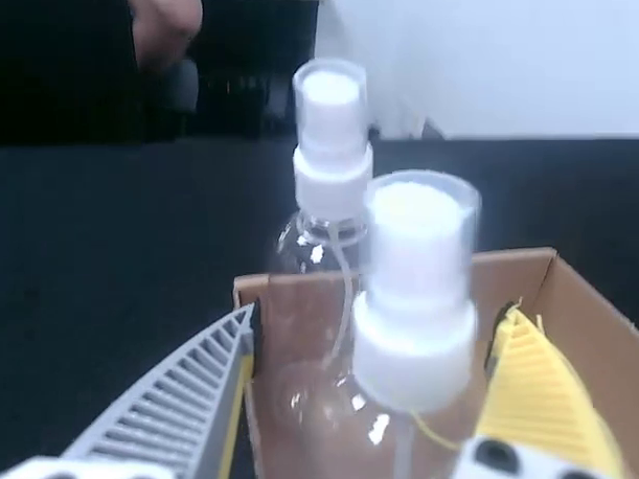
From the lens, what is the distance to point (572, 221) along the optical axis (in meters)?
0.382

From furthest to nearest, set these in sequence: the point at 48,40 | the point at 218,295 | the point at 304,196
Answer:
1. the point at 48,40
2. the point at 218,295
3. the point at 304,196

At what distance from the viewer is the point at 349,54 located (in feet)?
5.709

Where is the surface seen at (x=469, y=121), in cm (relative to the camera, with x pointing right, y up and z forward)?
(41.5, 32.7, 132.1)

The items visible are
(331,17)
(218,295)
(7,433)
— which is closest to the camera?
(7,433)

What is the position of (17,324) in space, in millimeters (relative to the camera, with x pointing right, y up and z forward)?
(-152, -43, 238)

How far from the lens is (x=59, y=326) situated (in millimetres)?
240

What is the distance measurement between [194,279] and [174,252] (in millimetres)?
31

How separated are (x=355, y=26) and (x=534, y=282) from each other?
1638mm

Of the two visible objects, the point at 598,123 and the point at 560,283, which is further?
the point at 598,123

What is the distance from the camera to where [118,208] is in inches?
12.98

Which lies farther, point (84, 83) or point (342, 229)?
point (84, 83)

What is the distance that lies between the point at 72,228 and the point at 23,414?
13.9 cm

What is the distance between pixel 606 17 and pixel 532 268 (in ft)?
2.799

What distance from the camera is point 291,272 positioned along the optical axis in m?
0.143

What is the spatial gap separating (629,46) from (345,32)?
106.5 centimetres

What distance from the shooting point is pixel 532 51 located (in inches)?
41.27

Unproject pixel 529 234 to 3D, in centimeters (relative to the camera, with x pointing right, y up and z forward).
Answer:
(15.7, 0.4, 35.8)

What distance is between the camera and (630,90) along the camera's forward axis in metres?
0.829

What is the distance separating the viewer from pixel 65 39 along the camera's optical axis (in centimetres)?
50.2

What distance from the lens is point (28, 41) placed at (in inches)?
19.04

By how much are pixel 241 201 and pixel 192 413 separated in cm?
27.6
